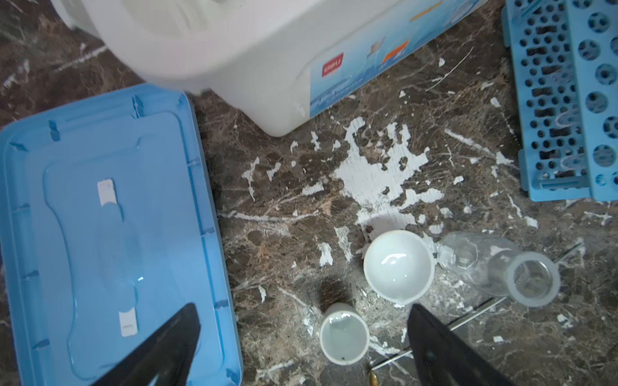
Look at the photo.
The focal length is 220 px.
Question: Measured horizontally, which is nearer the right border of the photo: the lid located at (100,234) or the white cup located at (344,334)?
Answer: the white cup

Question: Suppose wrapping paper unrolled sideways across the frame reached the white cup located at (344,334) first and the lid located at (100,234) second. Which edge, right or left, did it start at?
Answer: right

